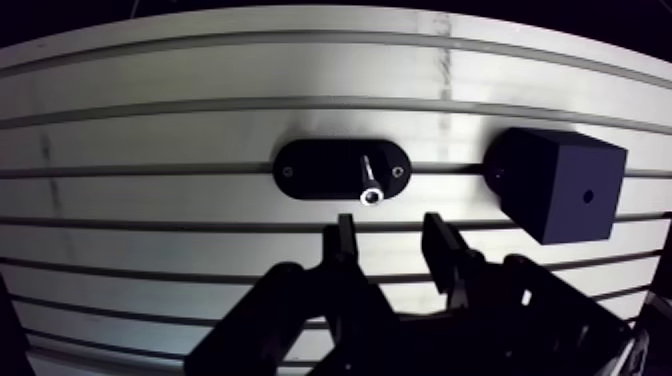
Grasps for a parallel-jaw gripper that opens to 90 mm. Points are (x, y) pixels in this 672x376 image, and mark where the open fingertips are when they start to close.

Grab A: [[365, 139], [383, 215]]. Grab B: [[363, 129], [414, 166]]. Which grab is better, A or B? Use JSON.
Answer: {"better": "A", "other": "misses"}

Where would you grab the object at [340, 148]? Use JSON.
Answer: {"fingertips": [[366, 222], [374, 135]]}

